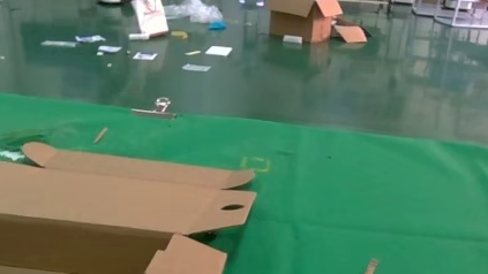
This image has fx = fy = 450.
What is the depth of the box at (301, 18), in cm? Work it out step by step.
Real size ≈ 54.7 cm
Edges: (270, 15), (331, 21)
Size in the image = sqrt((331 - 270)^2 + (21 - 15)^2) = 61 px
Depth = focal length * real size / size in the image = 450 * 54.7 / 61 = 403.5 cm
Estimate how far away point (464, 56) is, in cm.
396.7
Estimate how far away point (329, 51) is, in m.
3.88
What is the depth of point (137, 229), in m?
0.39
